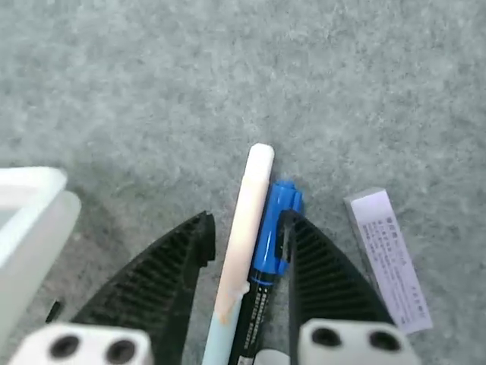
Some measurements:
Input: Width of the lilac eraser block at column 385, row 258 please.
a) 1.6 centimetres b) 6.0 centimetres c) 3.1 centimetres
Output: a) 1.6 centimetres
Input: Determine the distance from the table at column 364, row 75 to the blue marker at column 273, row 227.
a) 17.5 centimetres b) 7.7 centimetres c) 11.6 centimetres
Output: b) 7.7 centimetres
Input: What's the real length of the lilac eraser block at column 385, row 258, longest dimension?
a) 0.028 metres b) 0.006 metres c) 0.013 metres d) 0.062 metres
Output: d) 0.062 metres
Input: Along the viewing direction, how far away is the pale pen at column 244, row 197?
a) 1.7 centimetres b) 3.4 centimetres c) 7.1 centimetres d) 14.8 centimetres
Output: d) 14.8 centimetres
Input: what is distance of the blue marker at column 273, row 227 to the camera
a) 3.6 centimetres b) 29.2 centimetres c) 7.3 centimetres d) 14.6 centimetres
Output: d) 14.6 centimetres
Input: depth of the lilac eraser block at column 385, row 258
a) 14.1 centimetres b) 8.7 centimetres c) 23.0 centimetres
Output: a) 14.1 centimetres
